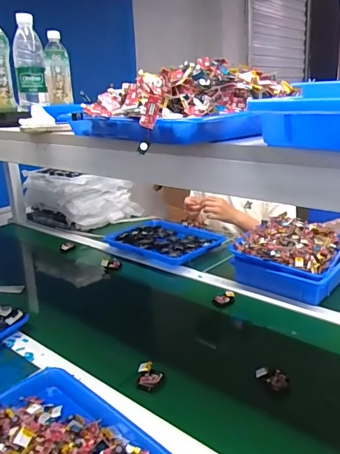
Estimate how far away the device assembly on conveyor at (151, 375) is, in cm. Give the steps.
Edge pixels: (150, 361), (150, 392)
Actual span ≈ 5.3 cm
Span in the image = 392 - 361 = 31 px
Focal length ≈ 400 px
Distance from the camera = focal length × actual span / span in the image = 400 × 5.3 / 31 = 68.4 cm
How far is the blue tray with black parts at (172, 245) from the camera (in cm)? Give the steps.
Edge pixels: (104, 240), (226, 238)
Actual span ≈ 38.9 cm
Span in the image = √((226 - 104)² + (240 - 238)²) = 122 px
Distance from the camera = focal length × actual span / span in the image = 400 × 38.9 / 122 = 127.5 cm
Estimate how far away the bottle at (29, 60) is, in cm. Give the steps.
Edge pixels: (24, 12), (32, 104)
Actual span ≈ 20.3 cm
Span in the image = √((32 - 24)² + (104 - 12)²) = 92 px
Distance from the camera = focal length × actual span / span in the image = 400 × 20.3 / 92 = 88.3 cm
